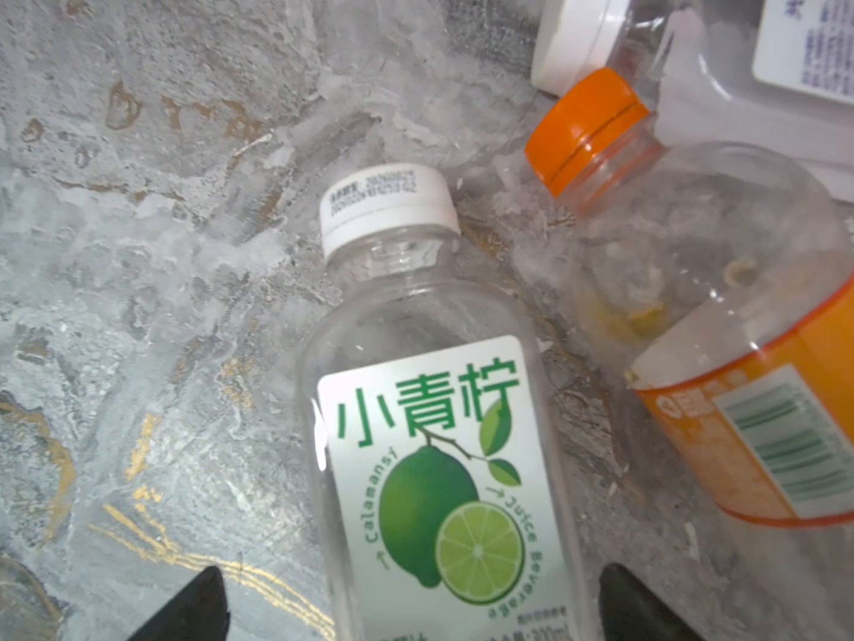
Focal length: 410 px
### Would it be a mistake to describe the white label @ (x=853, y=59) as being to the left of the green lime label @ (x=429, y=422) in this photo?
yes

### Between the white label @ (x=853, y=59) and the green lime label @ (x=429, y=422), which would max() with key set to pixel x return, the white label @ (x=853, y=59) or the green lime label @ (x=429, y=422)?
the white label

